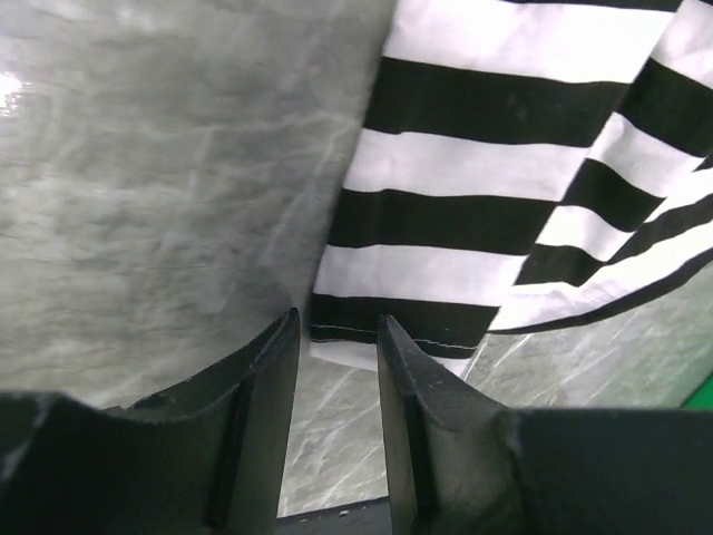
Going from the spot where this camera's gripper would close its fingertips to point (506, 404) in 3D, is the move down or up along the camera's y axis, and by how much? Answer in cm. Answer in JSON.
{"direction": "down", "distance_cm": 6.2}

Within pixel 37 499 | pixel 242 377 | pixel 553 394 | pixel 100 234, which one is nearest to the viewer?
pixel 37 499

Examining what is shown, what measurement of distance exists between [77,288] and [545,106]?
142mm

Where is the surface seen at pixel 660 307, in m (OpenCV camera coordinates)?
(0.192, 0.023, 0.271)

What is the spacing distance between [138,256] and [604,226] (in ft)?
0.584

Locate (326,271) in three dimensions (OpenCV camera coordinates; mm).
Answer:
(-9, 0, 148)

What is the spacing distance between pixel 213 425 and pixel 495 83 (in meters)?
0.113

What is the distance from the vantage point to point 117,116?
0.326ft

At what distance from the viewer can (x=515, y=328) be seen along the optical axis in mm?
209

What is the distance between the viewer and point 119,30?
0.299 ft

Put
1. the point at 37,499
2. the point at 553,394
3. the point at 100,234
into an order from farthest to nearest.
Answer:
1. the point at 553,394
2. the point at 100,234
3. the point at 37,499

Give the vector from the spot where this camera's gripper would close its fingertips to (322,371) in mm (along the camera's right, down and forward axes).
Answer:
(-7, 23, 27)

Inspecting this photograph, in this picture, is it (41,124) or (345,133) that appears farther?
(345,133)

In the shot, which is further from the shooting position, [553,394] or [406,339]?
[553,394]

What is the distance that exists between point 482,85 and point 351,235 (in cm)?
5.9

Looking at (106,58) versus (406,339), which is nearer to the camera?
(106,58)

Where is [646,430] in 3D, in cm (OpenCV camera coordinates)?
(2.2, 1.2, 3.2)

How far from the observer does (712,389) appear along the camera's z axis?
1.273 ft

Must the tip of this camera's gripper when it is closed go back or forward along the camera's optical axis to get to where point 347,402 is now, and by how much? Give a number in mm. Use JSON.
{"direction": "forward", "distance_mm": 45}

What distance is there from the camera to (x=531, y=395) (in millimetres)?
265

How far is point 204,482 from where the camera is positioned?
0.061 meters

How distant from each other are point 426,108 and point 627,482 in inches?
4.45

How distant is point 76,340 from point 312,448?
0.385 feet

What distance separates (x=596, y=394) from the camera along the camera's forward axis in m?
0.307

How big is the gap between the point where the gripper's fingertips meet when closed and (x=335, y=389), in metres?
0.050

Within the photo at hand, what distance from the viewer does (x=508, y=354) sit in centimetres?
22.8

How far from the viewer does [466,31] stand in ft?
0.376
